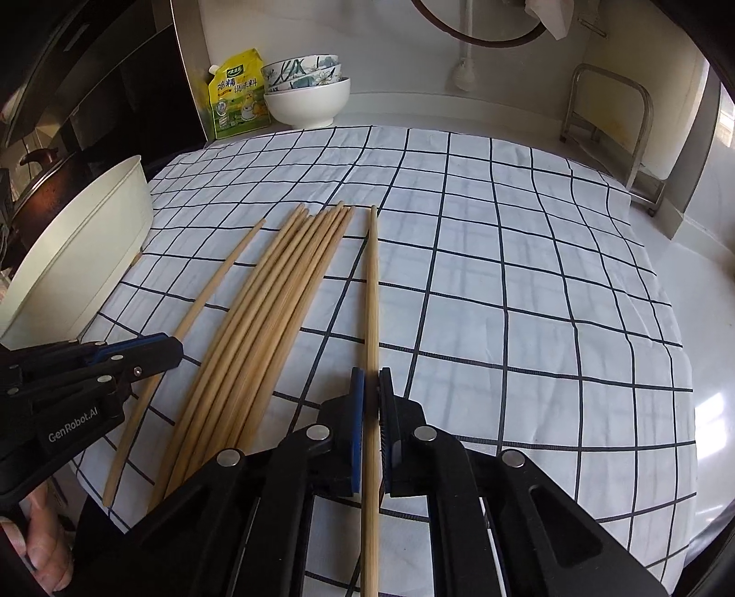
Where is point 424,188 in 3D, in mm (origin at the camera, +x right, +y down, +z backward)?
(49, -111, -229)

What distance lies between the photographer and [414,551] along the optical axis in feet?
0.27

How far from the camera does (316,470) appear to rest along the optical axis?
6.8 centimetres

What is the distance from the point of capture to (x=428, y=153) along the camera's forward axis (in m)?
0.26

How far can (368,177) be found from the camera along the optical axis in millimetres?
244

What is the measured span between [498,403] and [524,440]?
0.075 feet

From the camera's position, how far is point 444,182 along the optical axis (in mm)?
235

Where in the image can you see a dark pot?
(51,184)

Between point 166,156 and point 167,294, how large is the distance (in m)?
0.50

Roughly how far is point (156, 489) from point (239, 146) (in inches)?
16.43

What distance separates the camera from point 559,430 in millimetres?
106

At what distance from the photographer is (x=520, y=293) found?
0.15 metres

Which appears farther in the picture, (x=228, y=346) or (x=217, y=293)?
(x=217, y=293)

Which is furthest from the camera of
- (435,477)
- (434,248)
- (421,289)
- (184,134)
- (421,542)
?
(184,134)

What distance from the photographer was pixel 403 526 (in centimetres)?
9.0

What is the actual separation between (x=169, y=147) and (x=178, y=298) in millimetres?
500

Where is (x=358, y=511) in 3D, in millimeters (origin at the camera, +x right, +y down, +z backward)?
(-5, 82, -96)

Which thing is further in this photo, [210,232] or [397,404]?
[210,232]
